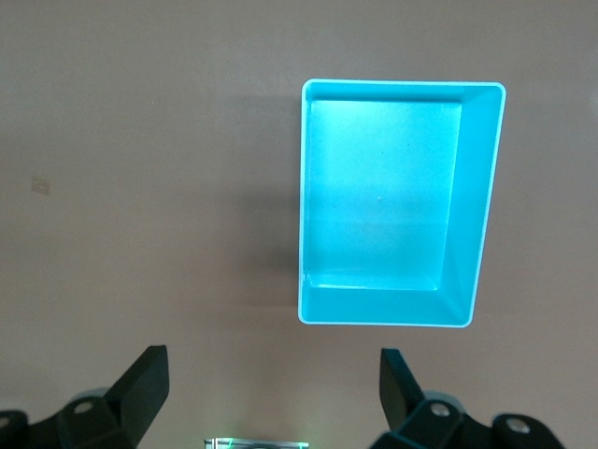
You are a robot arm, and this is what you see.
What movement along the gripper's own three axes takes its tips to the blue box @ (399, 153)? [centimetres] No need to be exact.

Getting the fingertips onto the blue box @ (399, 153) requires moving 16 cm to the right, 12 cm up and 39 cm forward.

